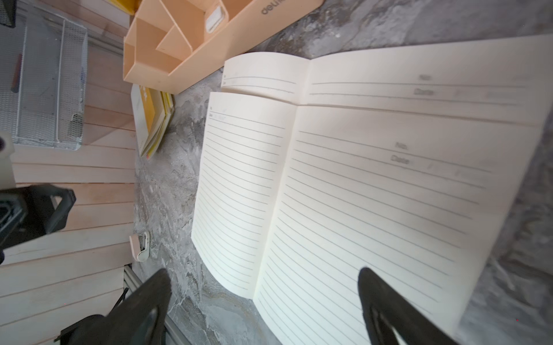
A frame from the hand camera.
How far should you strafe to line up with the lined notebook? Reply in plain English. It comes to 8 cm to the right.
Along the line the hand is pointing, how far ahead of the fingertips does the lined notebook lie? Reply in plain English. It's 7 cm.
